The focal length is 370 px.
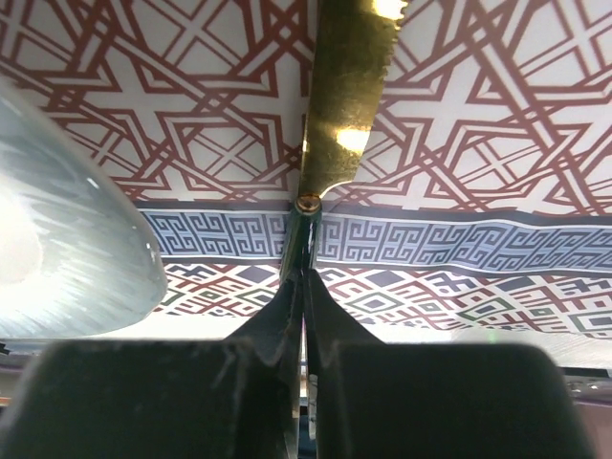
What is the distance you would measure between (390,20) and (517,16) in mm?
24

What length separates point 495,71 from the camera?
79 millimetres

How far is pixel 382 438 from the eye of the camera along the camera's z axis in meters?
0.029

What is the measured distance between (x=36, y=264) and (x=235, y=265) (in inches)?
3.05

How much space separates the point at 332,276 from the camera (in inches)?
7.05

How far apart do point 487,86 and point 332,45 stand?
0.119 feet

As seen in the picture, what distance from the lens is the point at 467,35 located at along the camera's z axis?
72 mm

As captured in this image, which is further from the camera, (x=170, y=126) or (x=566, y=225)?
(x=566, y=225)

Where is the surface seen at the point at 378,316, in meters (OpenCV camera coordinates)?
(0.043, 0.051, 0.226)

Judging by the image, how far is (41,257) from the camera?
0.102 m

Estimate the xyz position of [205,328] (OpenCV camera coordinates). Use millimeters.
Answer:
(-76, 71, 275)

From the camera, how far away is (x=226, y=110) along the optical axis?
93mm

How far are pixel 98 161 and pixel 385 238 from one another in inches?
4.01

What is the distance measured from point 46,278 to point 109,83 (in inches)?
2.51

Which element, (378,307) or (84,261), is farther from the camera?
(378,307)

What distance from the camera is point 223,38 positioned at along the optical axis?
7.6 centimetres

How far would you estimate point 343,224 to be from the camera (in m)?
0.136

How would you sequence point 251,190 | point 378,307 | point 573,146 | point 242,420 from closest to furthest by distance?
point 242,420 → point 573,146 → point 251,190 → point 378,307

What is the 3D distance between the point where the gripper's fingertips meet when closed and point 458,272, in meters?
0.071

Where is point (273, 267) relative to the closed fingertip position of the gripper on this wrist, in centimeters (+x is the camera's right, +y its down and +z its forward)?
(-1.4, -0.1, 2.3)

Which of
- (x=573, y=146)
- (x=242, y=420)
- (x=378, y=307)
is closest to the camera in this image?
(x=242, y=420)

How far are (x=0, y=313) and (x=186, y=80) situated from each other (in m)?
0.118

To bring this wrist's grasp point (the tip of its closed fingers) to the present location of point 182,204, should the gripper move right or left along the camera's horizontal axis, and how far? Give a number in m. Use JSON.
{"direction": "left", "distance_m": 0.042}

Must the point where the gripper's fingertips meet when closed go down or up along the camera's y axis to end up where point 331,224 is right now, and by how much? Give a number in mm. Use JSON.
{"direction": "up", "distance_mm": 21}

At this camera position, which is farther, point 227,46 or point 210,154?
point 210,154

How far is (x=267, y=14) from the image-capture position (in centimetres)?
7.1

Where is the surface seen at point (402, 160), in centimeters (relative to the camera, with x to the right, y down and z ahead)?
(2.7, -2.0, 10.5)
